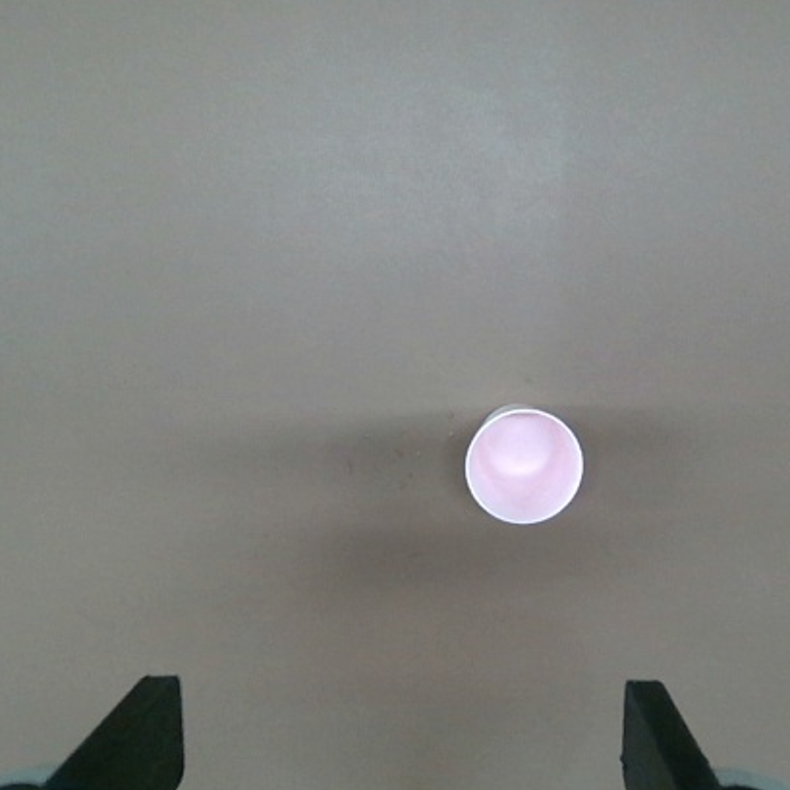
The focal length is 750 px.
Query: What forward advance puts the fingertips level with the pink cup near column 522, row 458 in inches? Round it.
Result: Approx. 16 in.
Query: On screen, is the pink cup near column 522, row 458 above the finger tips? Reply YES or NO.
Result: YES.
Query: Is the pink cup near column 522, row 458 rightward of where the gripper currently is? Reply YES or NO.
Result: YES
